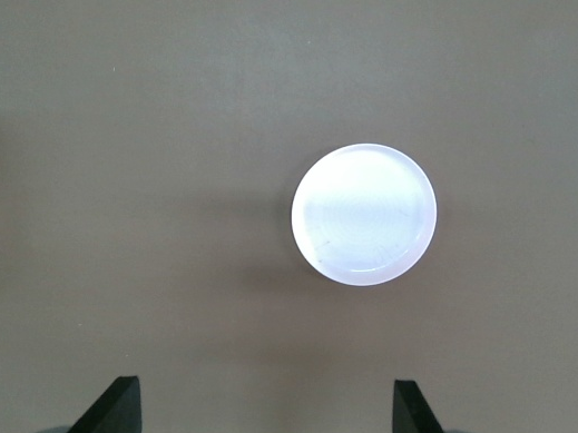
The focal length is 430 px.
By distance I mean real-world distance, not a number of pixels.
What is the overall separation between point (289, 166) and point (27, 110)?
1.107 ft

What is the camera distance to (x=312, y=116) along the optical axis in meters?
0.546

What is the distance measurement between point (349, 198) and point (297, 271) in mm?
120

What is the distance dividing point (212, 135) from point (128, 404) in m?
0.447

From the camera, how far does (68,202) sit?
1.880 feet

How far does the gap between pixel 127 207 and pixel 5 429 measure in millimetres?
401

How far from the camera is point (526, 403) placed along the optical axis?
24.11 inches

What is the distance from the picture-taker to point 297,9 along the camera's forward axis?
52.3cm

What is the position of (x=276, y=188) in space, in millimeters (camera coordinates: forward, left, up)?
(563, 16, 36)

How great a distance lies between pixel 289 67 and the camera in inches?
21.09

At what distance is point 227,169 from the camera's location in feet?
1.838

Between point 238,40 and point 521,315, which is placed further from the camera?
point 521,315

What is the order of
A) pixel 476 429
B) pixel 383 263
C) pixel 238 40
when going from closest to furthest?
pixel 238 40 → pixel 383 263 → pixel 476 429

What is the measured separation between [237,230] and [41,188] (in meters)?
0.262

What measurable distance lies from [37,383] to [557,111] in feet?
2.645

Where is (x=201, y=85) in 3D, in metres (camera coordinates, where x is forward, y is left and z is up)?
(0.542, 0.109, 0.162)

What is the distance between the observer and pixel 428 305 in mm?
589

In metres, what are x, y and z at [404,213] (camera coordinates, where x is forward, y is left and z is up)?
(0.561, -0.152, 0.004)

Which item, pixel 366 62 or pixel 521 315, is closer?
pixel 366 62

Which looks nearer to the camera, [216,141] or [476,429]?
[216,141]

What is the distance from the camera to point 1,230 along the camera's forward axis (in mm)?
583

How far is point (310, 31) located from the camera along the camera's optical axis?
0.528 metres

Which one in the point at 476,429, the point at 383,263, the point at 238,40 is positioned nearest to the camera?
the point at 238,40
